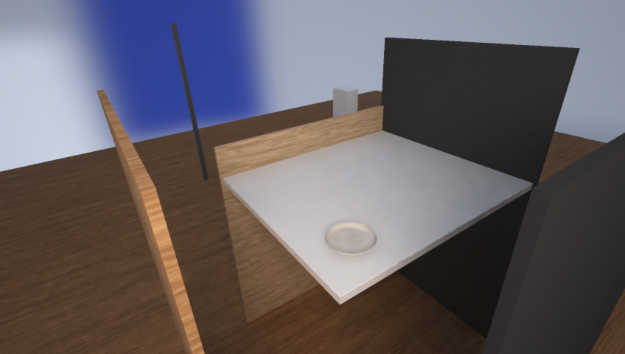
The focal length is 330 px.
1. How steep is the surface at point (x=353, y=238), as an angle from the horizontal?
Approx. 0°
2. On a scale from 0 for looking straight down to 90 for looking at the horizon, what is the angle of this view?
Approx. 63°
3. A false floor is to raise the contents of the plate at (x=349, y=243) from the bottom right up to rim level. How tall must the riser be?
Approx. 1.6 centimeters
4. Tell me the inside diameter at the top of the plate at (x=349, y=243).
Approx. 16.0 centimeters
